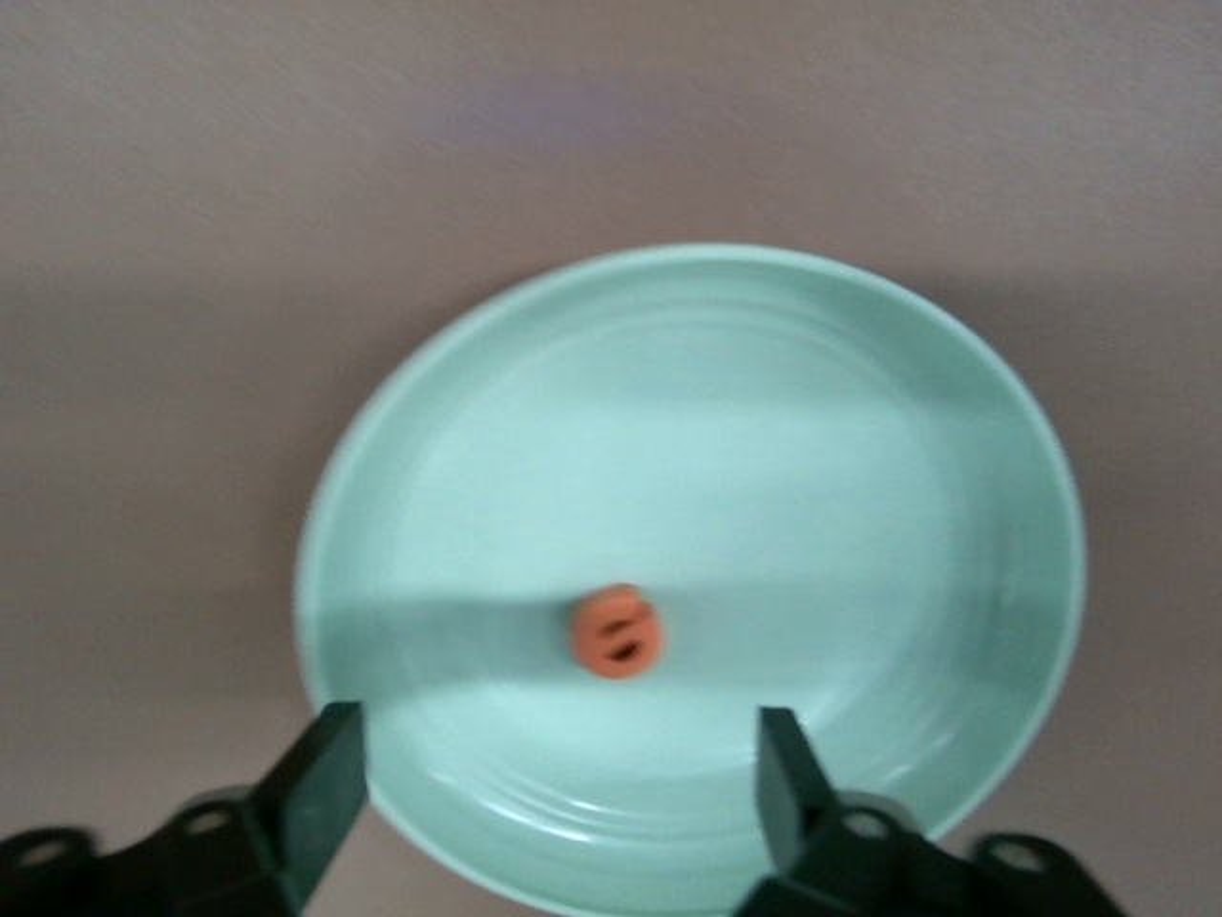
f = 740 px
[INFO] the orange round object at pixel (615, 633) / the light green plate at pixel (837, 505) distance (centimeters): 7
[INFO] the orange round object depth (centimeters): 21
